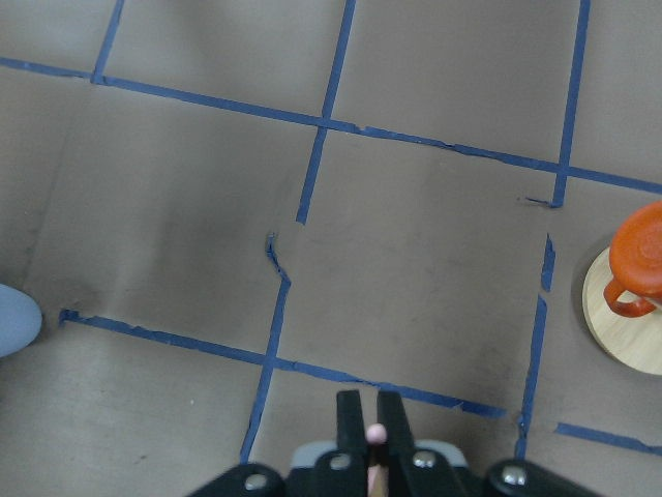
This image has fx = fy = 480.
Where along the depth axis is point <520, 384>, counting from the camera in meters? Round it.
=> That's 0.43 meters.
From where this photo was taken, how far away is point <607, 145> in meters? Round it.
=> Close to 0.46 meters.
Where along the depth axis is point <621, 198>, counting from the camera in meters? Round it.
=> Roughly 0.45 meters.
